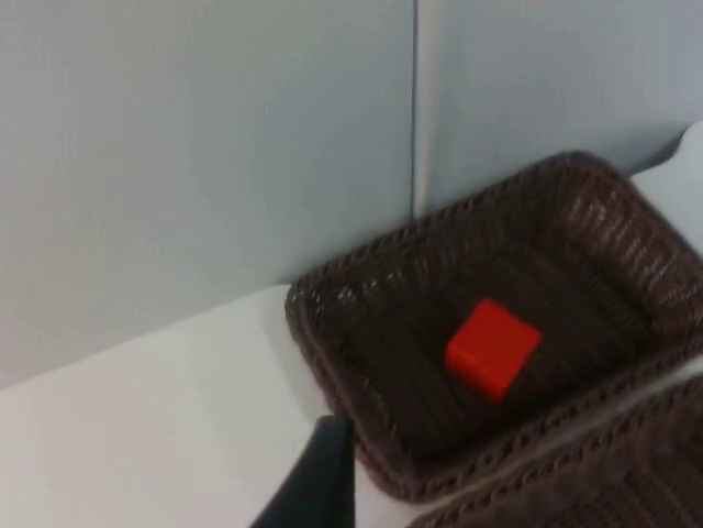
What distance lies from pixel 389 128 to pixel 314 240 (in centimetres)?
12.4

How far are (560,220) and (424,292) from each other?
13.0 cm

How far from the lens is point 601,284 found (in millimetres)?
547

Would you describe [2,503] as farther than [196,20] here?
Yes

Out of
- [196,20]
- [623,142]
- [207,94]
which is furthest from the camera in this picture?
[623,142]

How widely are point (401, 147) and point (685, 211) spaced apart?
0.277m

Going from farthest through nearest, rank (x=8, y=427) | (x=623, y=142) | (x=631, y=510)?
(x=623, y=142), (x=8, y=427), (x=631, y=510)

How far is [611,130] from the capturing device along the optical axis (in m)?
0.595

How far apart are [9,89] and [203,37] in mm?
100

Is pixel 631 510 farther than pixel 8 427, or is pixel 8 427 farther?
pixel 8 427

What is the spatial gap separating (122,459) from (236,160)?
25.3cm

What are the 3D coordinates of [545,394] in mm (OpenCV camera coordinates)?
(140, 87, 503)

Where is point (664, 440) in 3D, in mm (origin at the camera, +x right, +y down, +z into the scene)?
(213, 114, 472)

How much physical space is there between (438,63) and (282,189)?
13.8 cm

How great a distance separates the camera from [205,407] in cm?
53.9

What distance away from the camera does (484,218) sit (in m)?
0.539

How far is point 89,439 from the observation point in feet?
1.746

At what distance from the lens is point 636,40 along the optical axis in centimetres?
50.2

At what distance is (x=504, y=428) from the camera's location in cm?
49.0

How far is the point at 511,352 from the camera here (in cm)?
47.0

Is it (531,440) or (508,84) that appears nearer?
(531,440)

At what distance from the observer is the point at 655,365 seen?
45.9 centimetres

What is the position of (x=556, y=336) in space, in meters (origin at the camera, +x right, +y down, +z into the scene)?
(0.156, 0.046, 0.528)
